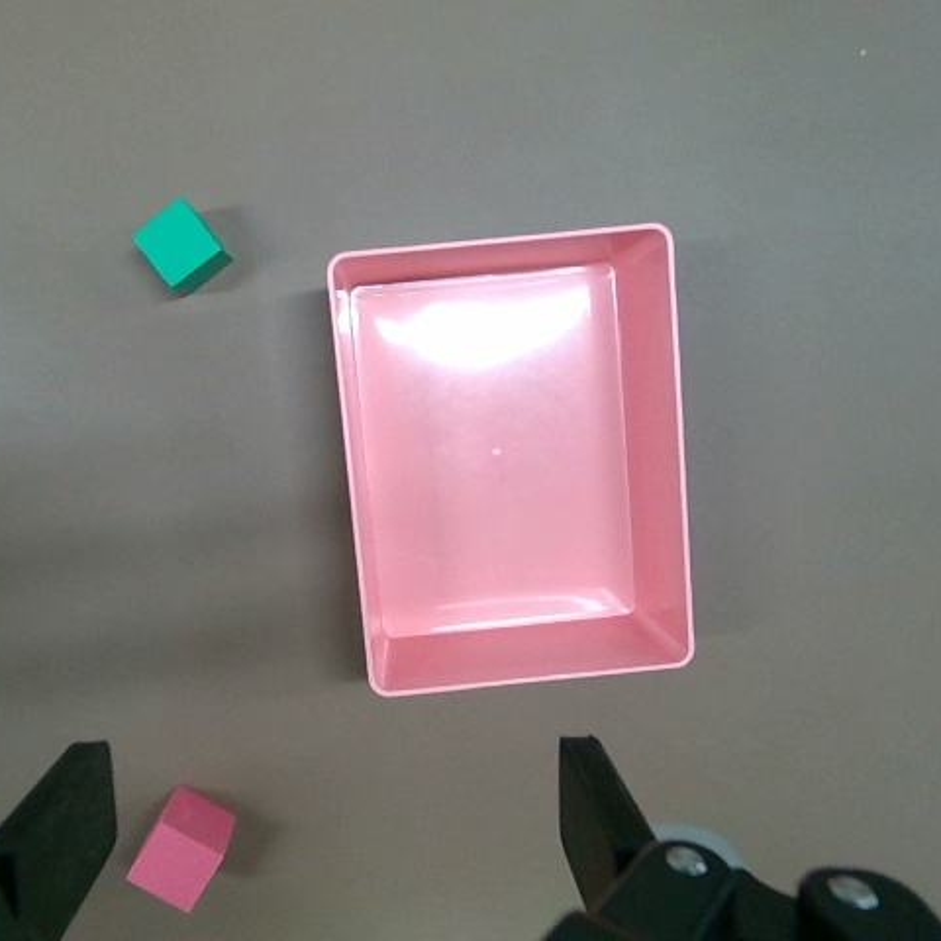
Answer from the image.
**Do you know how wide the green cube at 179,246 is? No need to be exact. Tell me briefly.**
The green cube at 179,246: about 5cm.

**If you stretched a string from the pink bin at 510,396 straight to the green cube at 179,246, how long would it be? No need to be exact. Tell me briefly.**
29cm

